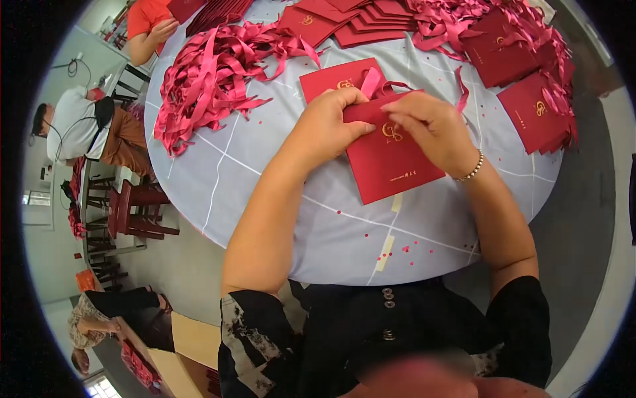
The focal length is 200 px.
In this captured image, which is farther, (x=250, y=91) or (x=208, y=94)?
(x=250, y=91)

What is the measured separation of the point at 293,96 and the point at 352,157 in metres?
0.157

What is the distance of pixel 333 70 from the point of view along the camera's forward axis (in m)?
0.301

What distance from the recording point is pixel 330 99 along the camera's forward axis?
20.5 centimetres

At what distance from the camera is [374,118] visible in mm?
257

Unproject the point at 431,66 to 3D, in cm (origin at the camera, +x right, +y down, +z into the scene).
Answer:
(18.3, -25.4, 29.6)

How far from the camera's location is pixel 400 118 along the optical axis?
0.732 feet

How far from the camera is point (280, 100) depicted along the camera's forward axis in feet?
1.033

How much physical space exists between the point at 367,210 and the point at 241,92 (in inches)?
12.37

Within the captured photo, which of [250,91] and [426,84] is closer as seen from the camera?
[426,84]

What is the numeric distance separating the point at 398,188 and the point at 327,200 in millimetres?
106

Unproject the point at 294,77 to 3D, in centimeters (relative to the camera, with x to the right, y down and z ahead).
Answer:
(-7.4, -21.9, 31.5)

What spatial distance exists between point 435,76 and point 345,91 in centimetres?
22.3

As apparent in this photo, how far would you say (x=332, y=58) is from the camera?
12.28 inches

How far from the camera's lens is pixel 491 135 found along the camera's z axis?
0.283 meters

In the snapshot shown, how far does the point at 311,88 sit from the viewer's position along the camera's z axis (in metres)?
0.303

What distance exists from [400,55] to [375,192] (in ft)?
0.859

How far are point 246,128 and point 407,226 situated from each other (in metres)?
0.313

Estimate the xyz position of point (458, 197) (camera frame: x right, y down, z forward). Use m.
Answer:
(0.201, -0.003, 0.289)

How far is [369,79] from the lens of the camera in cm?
26.4
